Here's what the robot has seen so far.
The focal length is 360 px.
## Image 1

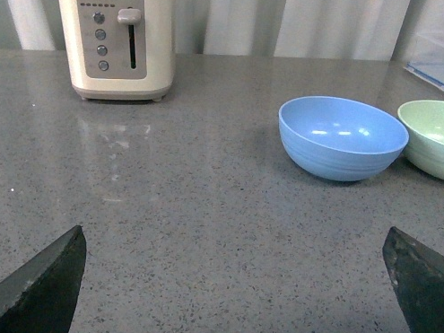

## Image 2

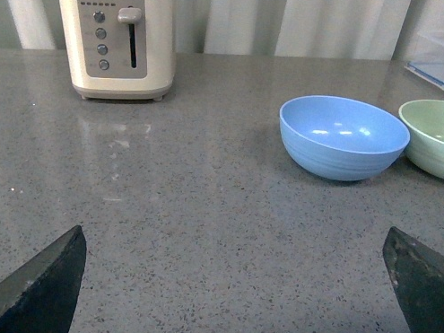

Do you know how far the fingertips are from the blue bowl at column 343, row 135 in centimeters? ~38.5 centimeters.
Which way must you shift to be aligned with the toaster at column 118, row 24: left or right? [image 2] Left.
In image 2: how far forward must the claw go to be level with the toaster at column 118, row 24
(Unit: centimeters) ~41.3 centimeters.
